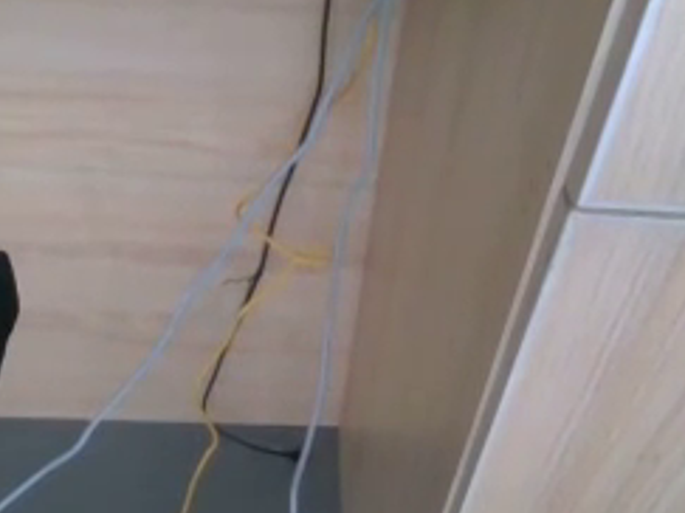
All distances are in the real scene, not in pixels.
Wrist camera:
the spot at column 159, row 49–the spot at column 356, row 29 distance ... 18.8 cm
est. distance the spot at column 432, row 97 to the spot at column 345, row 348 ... 53.0 cm
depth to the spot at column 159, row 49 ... 92.3 cm
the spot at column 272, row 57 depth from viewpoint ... 92.7 cm
